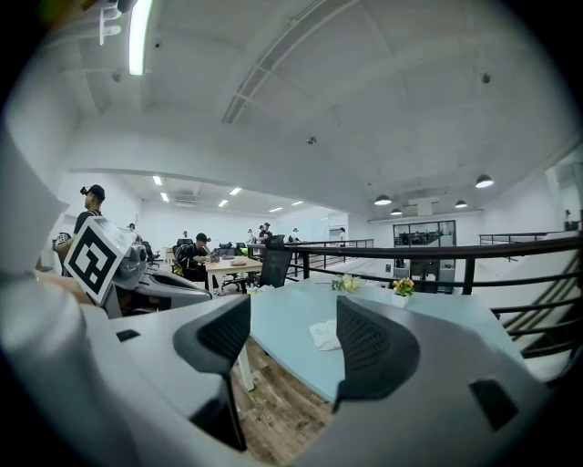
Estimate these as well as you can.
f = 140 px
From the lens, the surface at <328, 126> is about eight feet away.
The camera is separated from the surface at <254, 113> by seven feet.
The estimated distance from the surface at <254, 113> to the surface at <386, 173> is fourteen feet.
